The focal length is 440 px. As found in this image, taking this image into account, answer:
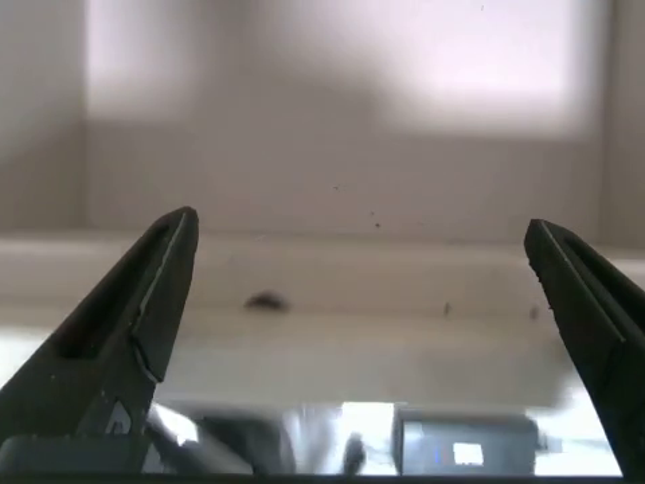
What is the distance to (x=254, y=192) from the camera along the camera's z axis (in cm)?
27.8

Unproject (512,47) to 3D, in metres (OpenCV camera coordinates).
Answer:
(0.116, -0.118, 0.262)

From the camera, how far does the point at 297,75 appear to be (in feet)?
0.885

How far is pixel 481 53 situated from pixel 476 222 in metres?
0.103

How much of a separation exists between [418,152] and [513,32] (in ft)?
0.303

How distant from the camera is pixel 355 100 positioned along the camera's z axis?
273mm

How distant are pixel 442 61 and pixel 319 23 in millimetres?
80

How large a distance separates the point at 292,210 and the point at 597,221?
192 millimetres

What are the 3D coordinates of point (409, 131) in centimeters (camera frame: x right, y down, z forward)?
(5.4, -6.9, 27.0)

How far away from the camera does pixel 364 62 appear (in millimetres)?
272

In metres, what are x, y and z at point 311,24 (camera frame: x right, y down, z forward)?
(-0.007, -0.135, 0.271)

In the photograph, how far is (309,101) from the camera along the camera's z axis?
0.271 m

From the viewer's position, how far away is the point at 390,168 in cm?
27.4

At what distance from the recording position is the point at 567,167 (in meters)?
0.266

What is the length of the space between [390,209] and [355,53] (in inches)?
3.92

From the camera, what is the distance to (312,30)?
0.887ft

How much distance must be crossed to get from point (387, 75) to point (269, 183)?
0.327 feet

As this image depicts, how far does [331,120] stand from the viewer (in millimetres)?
274
